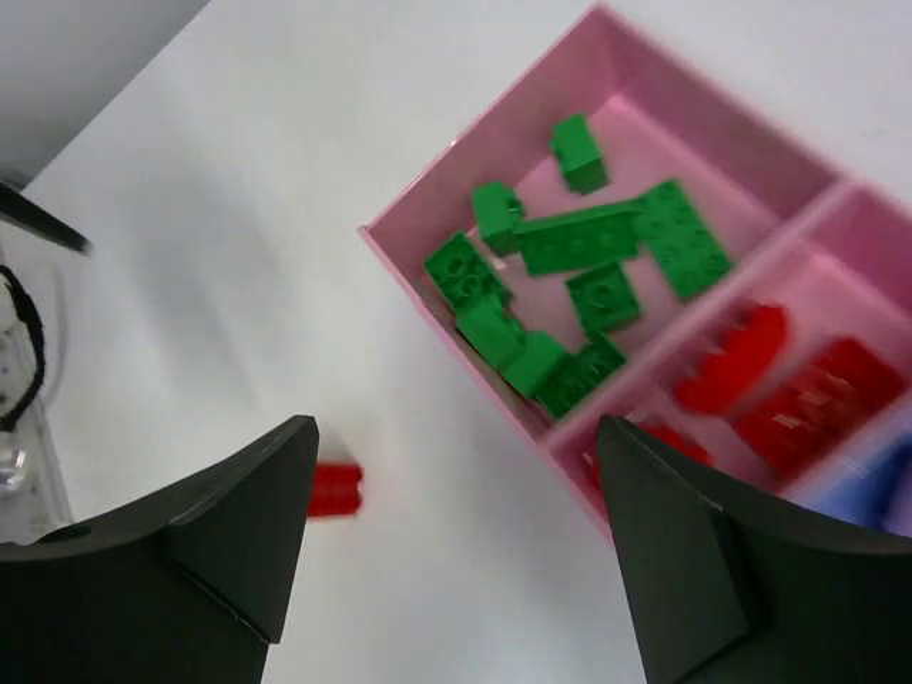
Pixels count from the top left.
[request] If a curtain were drawn across the photo starting from the left edge, would the green brick at column 691, row 257 be hidden before the centre is?
[reply] no
[request] Is the gripper's horizontal pixel coordinate smaller or larger than the green brick at column 691, row 257's, when x is measured from the left edge of the camera image?
[reply] smaller
